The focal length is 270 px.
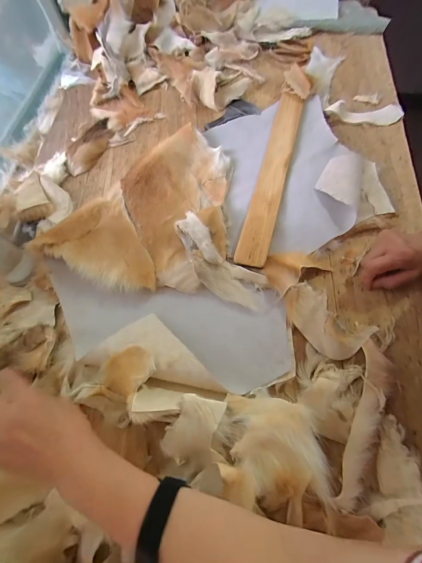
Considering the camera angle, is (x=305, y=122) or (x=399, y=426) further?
(x=305, y=122)

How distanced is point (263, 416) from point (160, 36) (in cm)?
85.1

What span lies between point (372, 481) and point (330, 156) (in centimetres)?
52.0

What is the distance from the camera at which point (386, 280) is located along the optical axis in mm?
408

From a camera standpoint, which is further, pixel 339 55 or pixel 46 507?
pixel 339 55

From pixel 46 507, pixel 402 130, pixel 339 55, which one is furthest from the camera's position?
pixel 339 55

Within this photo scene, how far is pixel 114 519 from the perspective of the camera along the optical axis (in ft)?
0.793

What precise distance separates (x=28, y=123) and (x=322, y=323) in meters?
0.770

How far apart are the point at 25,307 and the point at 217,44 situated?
750 millimetres

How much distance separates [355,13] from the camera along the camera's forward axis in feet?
2.200

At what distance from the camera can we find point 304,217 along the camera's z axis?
0.471m

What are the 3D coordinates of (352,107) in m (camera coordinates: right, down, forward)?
(0.305, -0.376, 0.579)

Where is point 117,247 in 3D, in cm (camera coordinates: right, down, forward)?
(-16.0, -5.9, 46.0)

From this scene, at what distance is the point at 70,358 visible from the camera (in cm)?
40.5

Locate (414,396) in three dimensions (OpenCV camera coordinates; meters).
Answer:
(0.278, 0.157, 0.367)

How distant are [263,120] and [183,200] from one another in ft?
0.879

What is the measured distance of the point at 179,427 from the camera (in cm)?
32.6

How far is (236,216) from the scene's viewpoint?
1.608 ft

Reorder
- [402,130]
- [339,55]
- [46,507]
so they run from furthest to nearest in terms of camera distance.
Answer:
[339,55], [402,130], [46,507]

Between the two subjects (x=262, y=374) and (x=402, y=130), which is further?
(x=402, y=130)

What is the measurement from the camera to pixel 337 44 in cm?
65.8

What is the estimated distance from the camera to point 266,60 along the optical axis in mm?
652

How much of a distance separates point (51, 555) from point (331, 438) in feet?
1.184
